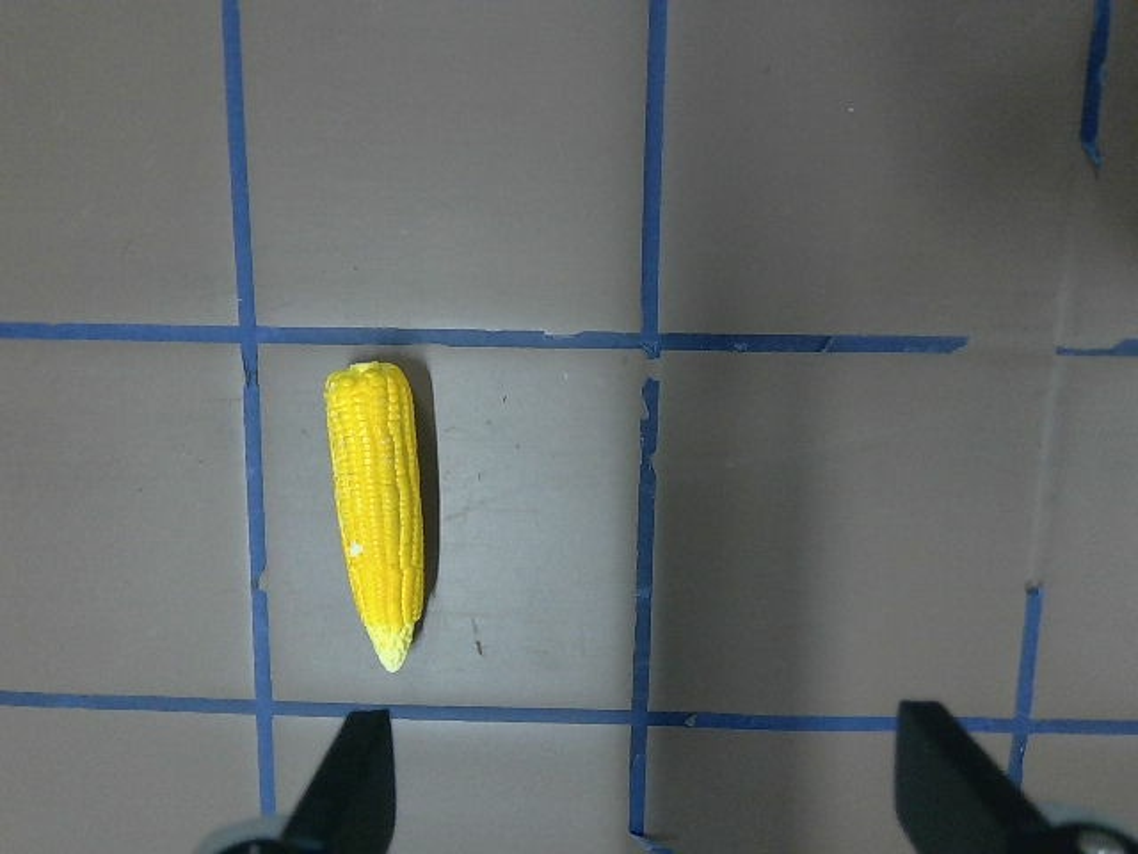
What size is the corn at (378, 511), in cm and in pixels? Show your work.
Real size ~ 18.5 cm
Edges: (365, 363), (393, 671)
Size in the image = sqrt((393 - 365)**2 + (671 - 363)**2) = 309 px
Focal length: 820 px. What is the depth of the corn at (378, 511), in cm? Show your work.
Distance from the camera = focal length * real size / size in the image = 820 * 18.5 / 309 = 49.1 cm
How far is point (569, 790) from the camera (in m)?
0.54
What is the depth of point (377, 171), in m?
0.47
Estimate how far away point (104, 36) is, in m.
0.47
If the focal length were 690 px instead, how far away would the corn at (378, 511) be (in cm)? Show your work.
Distance from the camera = focal length * real size / size in the image = 690 * 18.5 / 309 = 41.3 cm
